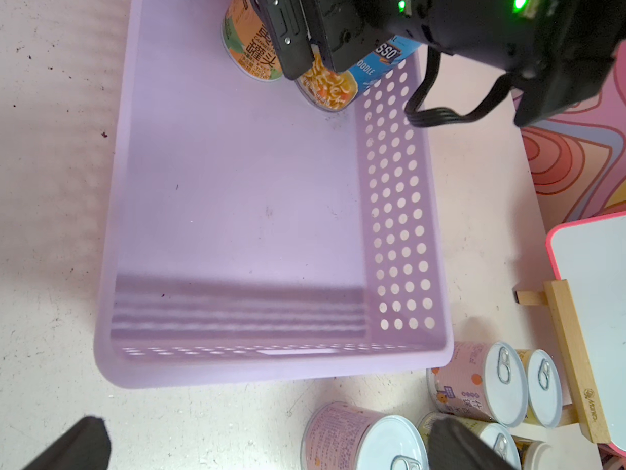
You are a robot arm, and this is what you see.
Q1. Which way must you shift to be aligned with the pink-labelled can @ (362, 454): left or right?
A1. Pretty sure it's right.

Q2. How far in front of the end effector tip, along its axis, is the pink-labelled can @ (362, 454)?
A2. Approximately 8.3 centimetres.

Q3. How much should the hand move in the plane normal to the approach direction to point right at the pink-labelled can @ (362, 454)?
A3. Go 6.4 centimetres to the right and 13.5 centimetres down.

